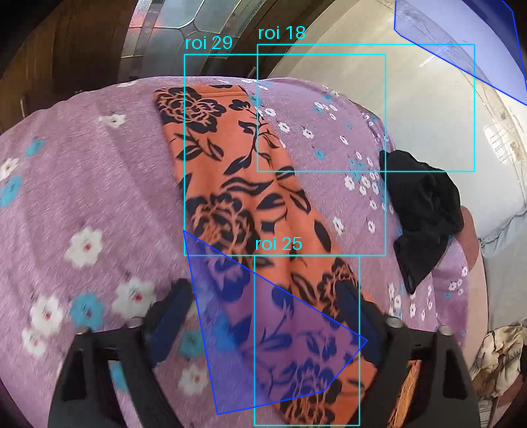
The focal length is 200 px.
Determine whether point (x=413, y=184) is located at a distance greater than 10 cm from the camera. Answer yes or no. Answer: yes
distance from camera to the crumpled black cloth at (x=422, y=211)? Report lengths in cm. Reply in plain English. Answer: I'd estimate 26.9 cm.
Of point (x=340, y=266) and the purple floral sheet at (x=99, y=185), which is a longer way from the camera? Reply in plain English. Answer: Point (x=340, y=266) is deeper.
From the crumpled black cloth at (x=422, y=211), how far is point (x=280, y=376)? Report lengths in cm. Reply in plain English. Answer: About 33.7 cm apart.
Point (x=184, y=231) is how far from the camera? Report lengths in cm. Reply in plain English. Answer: It's 10.9 cm away.
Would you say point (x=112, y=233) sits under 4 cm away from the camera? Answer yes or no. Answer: no
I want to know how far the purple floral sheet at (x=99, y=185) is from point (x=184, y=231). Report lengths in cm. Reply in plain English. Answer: Roughly 5.9 cm in a straight line.
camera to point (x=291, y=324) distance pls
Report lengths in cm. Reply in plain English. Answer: Looks like 12.2 cm.
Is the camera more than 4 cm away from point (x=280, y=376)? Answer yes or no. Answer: yes
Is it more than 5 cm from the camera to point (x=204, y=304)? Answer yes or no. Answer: yes
